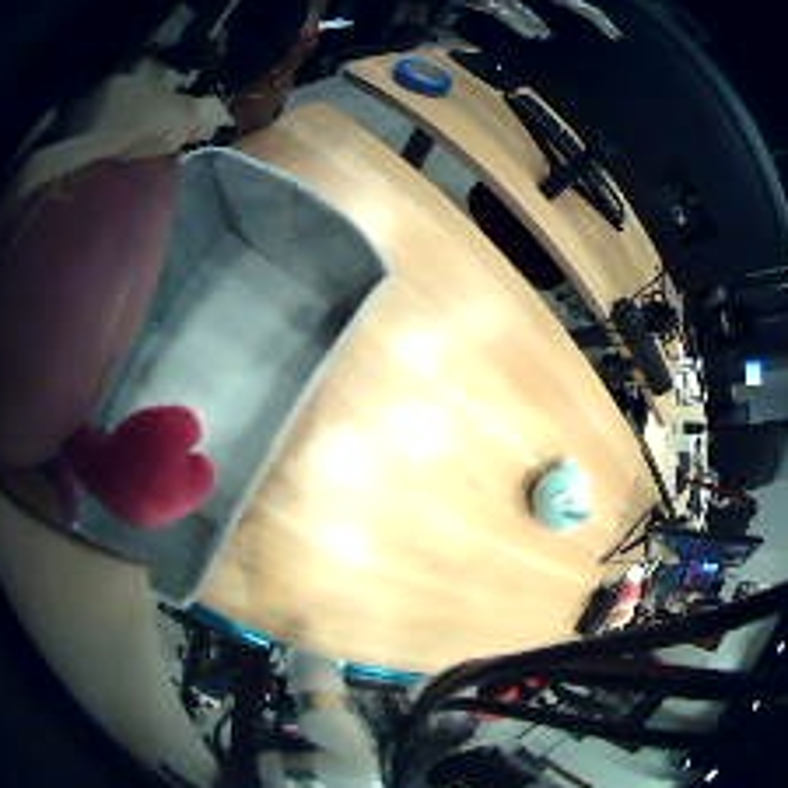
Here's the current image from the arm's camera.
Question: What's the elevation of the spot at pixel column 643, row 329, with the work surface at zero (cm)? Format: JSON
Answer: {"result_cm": 11.9}

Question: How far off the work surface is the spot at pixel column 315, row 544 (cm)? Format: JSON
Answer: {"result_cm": 0.0}

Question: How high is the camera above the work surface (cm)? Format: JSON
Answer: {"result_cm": 34.1}

